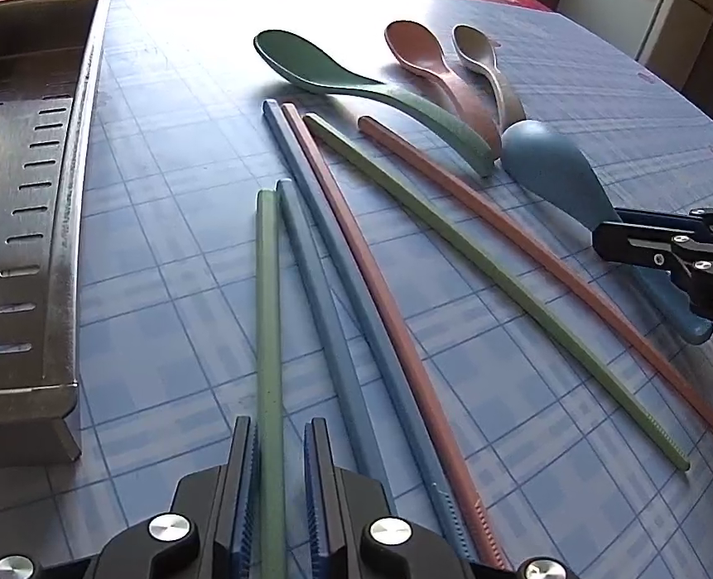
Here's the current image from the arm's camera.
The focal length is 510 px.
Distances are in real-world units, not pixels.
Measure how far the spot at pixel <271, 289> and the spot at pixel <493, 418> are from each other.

Around 8.2 centimetres.

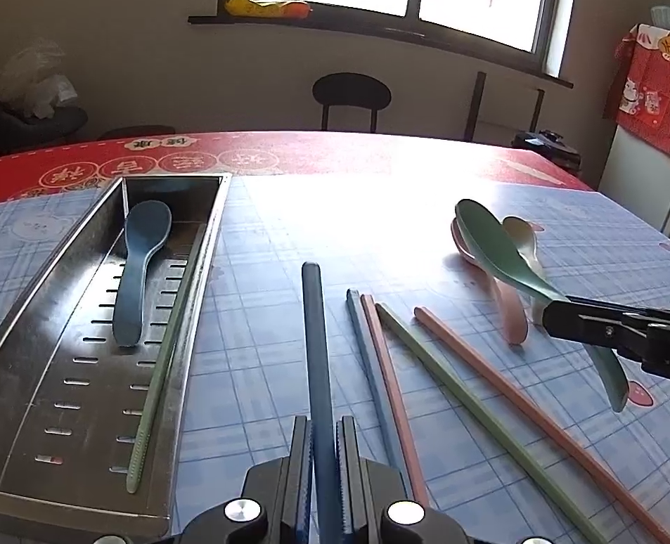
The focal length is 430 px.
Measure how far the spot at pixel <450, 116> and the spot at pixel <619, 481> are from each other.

Around 155.4 centimetres.

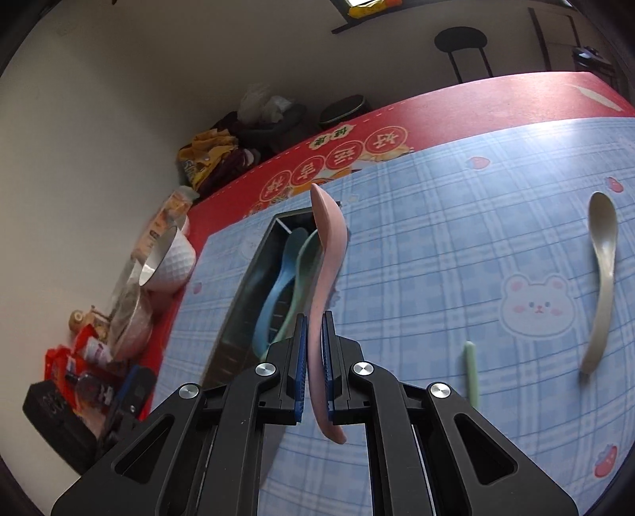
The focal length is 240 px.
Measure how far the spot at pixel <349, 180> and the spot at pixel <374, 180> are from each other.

Around 4.1 centimetres.

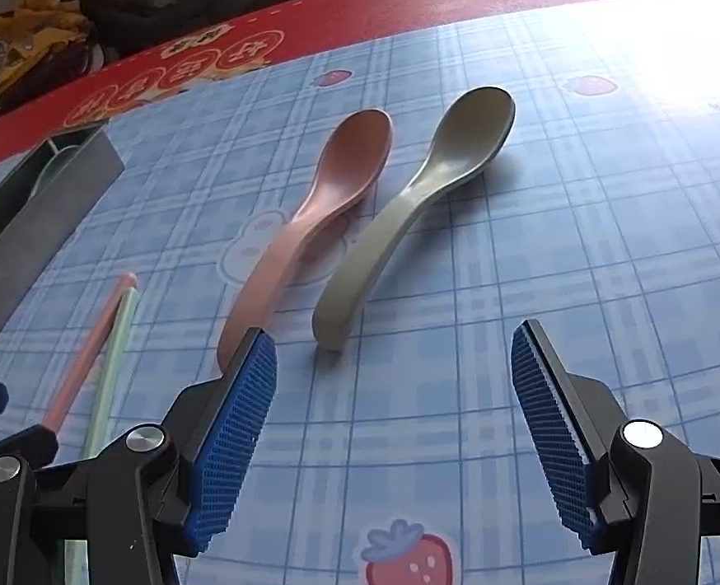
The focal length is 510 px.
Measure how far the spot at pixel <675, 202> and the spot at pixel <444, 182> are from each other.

Around 9.8 centimetres.

